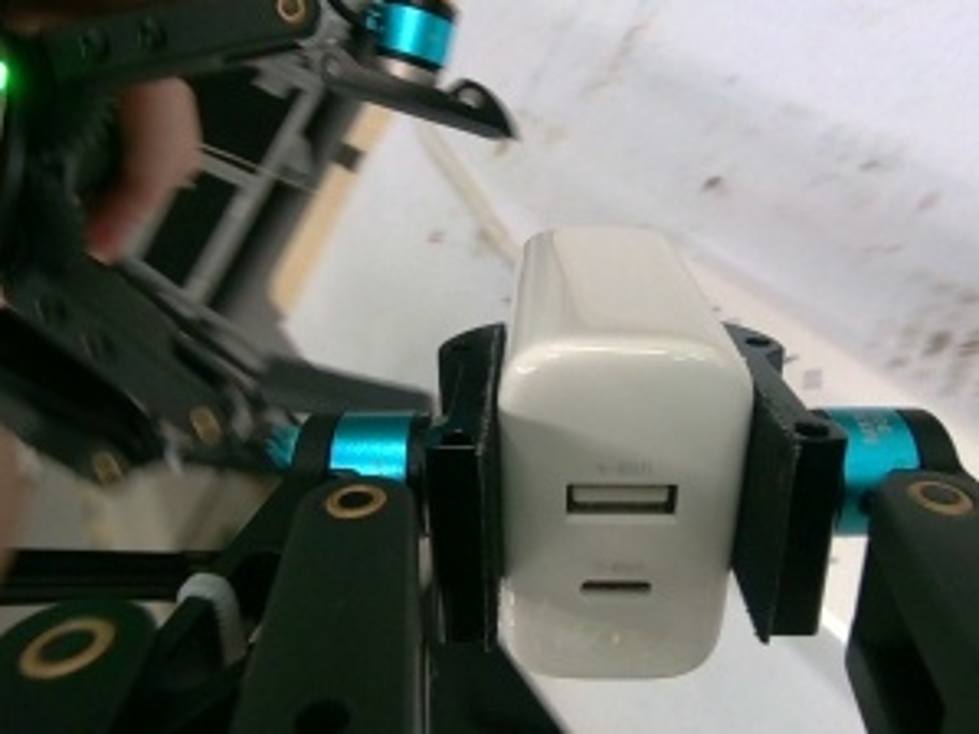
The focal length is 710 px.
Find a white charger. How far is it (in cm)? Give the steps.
Position in the image: (623, 401)
Opposite edges: (502, 452), (744, 452)
Span in pixels = 744 - 502 = 242 px
Real span ~ 2.9 cm
Depth = focal length * real span / span in pixels = 710 * 2.9 / 242 = 8.5 cm
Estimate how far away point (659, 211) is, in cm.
37.8
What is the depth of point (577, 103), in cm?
43.8
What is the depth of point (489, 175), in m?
0.473
